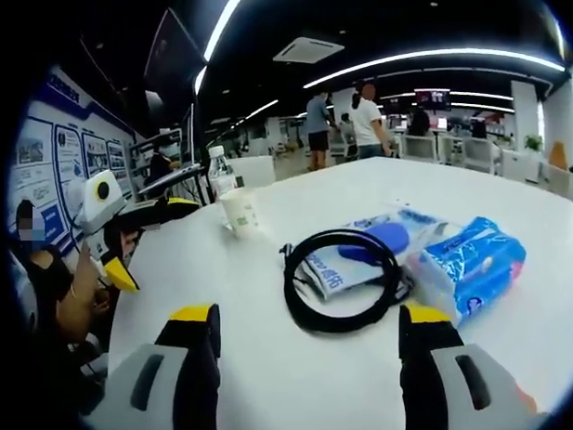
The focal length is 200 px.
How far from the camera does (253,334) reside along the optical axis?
176 millimetres

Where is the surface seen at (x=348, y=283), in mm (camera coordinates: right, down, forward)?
(65, 73, 192)

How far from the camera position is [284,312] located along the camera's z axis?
0.199 metres

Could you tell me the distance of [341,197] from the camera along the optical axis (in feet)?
1.628

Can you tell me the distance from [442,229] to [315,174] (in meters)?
0.632

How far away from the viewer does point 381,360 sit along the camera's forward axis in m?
0.117

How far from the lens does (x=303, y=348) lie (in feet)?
0.494

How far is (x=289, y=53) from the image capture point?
2.581 metres

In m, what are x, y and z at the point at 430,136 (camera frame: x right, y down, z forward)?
(1.699, -0.980, 1.757)

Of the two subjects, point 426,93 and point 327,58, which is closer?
point 426,93

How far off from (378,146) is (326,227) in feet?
6.807

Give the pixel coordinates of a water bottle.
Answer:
(220, 175)

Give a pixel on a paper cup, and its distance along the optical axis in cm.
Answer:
[240,213], 33.8 cm

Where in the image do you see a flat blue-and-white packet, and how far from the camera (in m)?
[335,272], 0.215 m

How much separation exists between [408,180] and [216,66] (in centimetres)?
406.3

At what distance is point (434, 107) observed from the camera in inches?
79.36

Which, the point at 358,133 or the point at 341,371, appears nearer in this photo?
the point at 341,371

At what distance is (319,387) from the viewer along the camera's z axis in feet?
0.361

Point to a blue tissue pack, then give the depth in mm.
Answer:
(469, 272), 102 mm

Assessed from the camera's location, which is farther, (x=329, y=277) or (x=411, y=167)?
(x=411, y=167)

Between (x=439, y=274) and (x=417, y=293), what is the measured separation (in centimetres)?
4.4
